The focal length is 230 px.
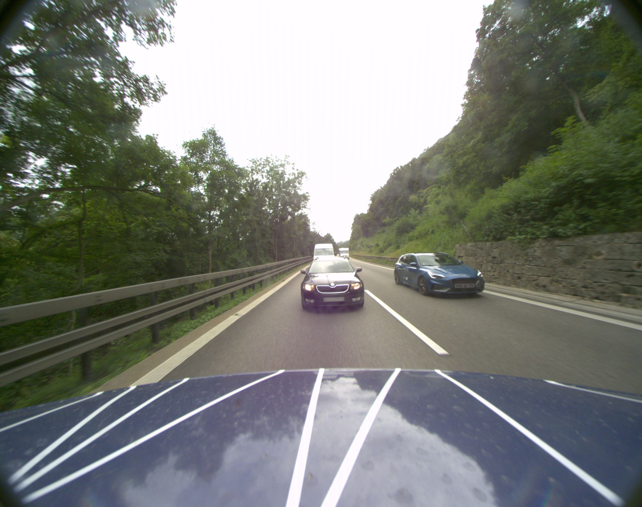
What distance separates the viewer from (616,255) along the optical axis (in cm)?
540

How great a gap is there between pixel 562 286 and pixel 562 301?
16.9 inches

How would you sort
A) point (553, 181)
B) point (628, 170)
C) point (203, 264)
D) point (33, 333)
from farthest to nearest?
point (203, 264) → point (553, 181) → point (628, 170) → point (33, 333)

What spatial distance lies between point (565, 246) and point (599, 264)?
104 centimetres

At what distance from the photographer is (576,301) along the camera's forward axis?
603cm

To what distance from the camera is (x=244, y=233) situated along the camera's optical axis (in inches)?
1060

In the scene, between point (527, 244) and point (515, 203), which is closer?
point (527, 244)

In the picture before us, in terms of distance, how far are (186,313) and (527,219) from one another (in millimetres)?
11123

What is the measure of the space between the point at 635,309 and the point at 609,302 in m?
0.47

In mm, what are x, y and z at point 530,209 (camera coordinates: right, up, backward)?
(7218, 1614, -7818)

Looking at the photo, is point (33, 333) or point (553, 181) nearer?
point (33, 333)

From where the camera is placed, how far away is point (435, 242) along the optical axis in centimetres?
2087

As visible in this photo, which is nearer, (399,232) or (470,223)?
(470,223)

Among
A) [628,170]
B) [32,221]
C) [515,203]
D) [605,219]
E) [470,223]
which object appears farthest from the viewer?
[470,223]

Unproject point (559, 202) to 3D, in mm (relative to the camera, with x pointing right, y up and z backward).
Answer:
(7289, 1636, -6920)

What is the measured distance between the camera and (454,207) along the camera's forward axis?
1864 centimetres

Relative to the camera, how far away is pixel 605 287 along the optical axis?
215 inches

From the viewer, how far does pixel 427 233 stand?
25075mm

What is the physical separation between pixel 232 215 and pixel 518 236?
65.9ft

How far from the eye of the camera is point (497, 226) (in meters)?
9.68

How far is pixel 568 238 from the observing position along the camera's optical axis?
21.2ft

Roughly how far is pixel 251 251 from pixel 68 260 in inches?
639

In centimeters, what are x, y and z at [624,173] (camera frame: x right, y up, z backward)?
(734, 199, -548)
